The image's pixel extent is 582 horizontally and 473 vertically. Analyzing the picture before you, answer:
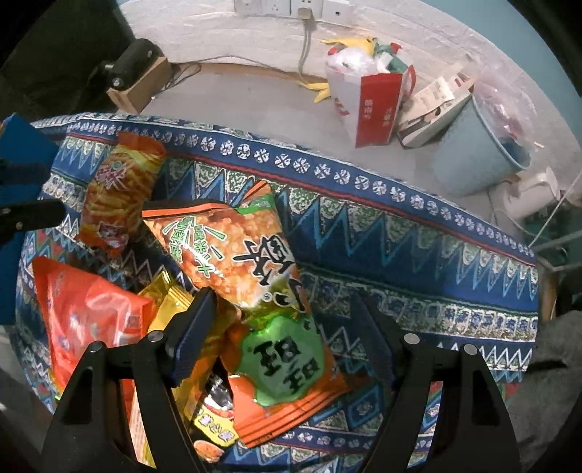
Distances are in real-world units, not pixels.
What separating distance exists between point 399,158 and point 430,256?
54.5cm

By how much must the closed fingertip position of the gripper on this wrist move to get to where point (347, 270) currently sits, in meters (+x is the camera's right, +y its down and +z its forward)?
(0.043, -0.013, 0.017)

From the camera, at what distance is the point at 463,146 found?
0.396 metres

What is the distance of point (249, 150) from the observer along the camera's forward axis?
0.490 ft

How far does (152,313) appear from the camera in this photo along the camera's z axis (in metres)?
0.106

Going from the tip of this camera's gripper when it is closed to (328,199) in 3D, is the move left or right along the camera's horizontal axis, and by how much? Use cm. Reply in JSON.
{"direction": "right", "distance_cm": 3.0}

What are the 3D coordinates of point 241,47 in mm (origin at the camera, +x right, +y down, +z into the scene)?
(-135, -633, 552)

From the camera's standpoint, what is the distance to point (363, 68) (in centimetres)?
33.9

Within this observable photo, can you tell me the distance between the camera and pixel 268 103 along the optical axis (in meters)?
0.621

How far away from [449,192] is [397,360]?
2.300 feet

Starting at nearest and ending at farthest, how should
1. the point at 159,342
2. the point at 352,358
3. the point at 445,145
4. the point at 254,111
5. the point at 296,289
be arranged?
the point at 159,342, the point at 296,289, the point at 352,358, the point at 445,145, the point at 254,111

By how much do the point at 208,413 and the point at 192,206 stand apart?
13.6cm

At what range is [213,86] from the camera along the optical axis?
25.55 inches

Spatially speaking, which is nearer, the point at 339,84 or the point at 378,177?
the point at 378,177

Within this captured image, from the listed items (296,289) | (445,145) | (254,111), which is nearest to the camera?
(296,289)

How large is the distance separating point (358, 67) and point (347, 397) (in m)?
0.517

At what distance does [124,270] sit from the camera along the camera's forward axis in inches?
6.23

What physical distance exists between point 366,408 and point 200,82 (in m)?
0.960

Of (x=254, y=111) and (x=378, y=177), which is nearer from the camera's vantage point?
(x=378, y=177)

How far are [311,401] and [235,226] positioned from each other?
116 mm

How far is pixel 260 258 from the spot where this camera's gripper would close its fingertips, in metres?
0.037

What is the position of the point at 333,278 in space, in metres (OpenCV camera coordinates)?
(0.035, 0.029, 0.148)

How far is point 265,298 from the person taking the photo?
0.101 meters

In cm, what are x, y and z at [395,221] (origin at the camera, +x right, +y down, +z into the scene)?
(7.8, -1.0, 13.9)

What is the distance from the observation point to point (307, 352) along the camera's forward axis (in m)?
0.105

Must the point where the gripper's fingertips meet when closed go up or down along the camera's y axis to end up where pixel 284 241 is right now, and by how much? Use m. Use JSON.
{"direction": "up", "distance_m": 0.034}

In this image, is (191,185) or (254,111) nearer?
(191,185)
